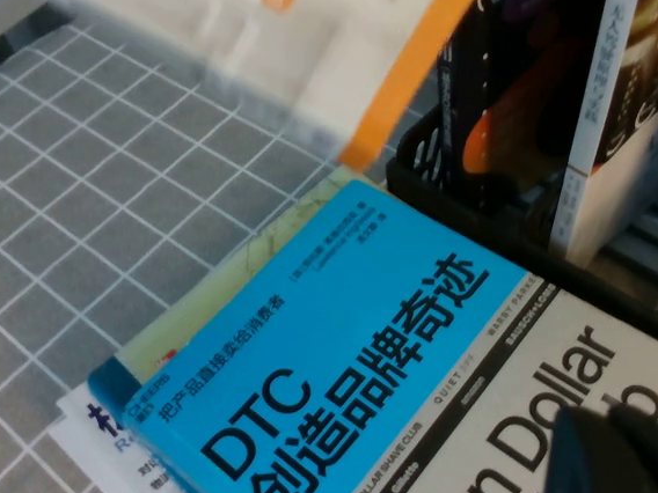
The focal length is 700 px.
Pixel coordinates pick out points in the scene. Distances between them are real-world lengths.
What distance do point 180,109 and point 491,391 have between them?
358 mm

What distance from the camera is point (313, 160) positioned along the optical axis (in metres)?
0.508

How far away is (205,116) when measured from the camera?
548mm

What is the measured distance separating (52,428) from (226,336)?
0.149 m

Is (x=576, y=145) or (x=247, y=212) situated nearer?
(x=576, y=145)

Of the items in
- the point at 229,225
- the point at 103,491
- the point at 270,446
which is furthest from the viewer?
the point at 229,225

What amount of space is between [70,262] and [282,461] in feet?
0.853

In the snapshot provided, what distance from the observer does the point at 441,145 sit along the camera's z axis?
408mm

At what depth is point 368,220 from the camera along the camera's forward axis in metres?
0.364

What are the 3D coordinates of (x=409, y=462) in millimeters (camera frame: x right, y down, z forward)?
(33, 89, 288)

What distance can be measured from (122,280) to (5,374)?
92 mm

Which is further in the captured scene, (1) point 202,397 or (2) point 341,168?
(2) point 341,168

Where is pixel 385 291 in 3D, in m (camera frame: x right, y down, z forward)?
(0.027, 0.022, 0.338)

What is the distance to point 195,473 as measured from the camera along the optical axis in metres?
0.298

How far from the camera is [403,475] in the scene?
28.6 cm

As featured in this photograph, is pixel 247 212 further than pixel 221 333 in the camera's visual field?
Yes

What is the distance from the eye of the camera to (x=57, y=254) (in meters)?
0.491

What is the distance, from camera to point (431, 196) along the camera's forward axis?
373 mm

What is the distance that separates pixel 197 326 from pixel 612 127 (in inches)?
8.66

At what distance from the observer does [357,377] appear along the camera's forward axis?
1.030ft

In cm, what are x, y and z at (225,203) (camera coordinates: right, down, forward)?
(-7.3, -3.1, 49.7)

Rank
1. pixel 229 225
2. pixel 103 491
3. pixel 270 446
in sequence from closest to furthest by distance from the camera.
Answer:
pixel 270 446 → pixel 103 491 → pixel 229 225

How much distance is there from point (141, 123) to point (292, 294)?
0.272m
